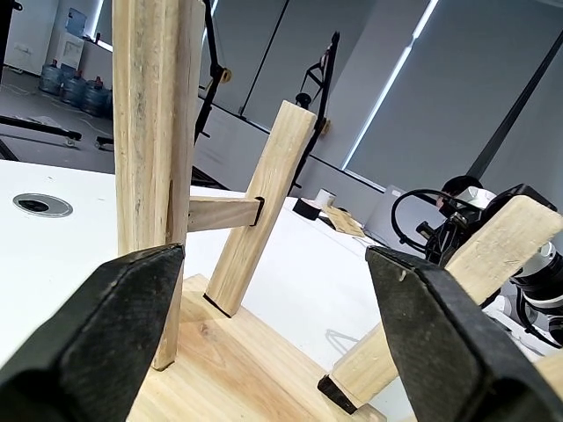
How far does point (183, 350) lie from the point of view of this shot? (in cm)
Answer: It's about 21.6 centimetres away.
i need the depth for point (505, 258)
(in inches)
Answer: About 7.7 inches from the camera.
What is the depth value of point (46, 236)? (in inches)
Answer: 10.9 inches or so.
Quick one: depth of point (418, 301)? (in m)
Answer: Close to 0.066 metres.
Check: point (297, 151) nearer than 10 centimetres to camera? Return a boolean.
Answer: False
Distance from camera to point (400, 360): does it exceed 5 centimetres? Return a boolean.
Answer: True
